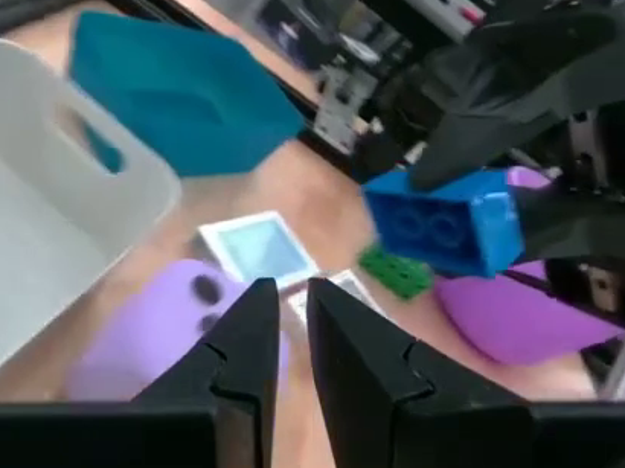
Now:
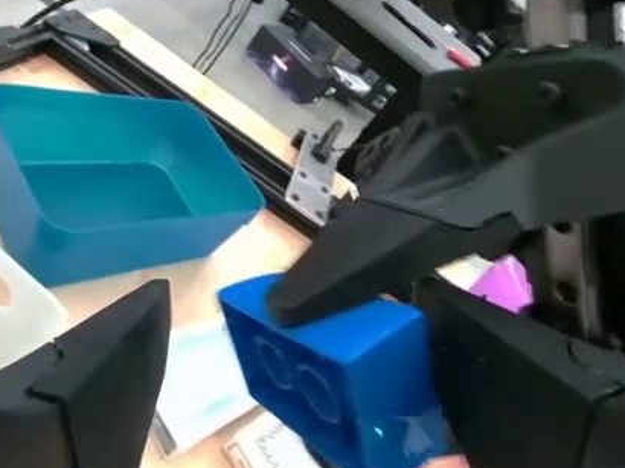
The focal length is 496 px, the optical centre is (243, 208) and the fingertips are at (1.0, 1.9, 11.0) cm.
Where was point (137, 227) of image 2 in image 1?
[204, 132]
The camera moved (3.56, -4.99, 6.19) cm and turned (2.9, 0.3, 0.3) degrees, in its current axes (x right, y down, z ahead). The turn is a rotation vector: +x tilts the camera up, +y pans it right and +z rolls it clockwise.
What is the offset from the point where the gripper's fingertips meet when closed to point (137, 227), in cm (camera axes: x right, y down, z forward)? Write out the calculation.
Match in image 1: (204, 132)
Lens distortion: small
Without the rotation = (204, 132) rotated by (-2.9, -0.3, -0.3) degrees = (201, 158)
Parallax in y = 158 − 227 = -69 px
Pixels from centre = 158 − 208 = -50 px
Depth = (focal length × move down − pixels from centre × move ahead) ÷ parallax = (496 × (-4.99) − (-50) × 6.19) ÷ (-69) = (-2475.04 − (-309.5)) ÷ (-69) = -2165.54 ÷ (-69) = 31.4 cm
Right of the camera = (x − centre x) × depth ÷ focal length = (137 − 243) × 31.4 ÷ 496 = -6.7 cm
Down from the camera = (y − centre y) × depth ÷ focal length = (227 − 208) × 31.4 ÷ 496 = 1.2 cm
From the fingertips = (right, down, depth) − fingertips = (-6.7, 1.2, 31.4) − (1.0, 1.9, 11.0) = (-7.7, -0.7, 20.4) cm
Between the fingers? no
